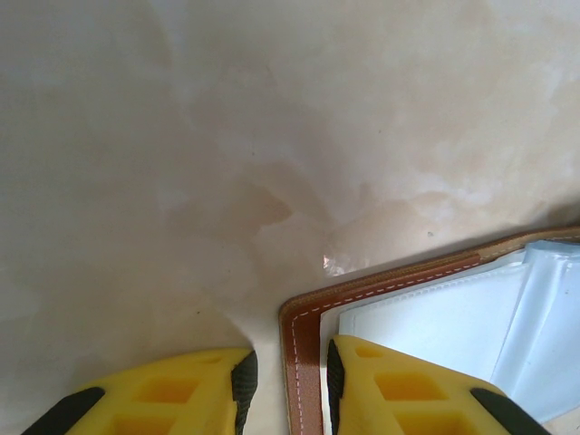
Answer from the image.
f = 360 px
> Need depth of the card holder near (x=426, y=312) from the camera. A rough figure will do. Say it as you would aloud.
Four inches.
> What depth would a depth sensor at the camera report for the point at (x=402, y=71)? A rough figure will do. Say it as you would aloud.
Three inches.
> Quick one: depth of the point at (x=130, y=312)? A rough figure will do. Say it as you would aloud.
Three inches.
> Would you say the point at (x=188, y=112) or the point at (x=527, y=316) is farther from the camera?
The point at (x=527, y=316).
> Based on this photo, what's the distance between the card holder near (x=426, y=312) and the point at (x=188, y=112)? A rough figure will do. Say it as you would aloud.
Three inches.
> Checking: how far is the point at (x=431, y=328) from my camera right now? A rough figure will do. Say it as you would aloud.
Four inches.
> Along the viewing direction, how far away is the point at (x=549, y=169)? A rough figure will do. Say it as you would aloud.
Four inches.
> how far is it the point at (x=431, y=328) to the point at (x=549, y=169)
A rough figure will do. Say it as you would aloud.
Two inches.
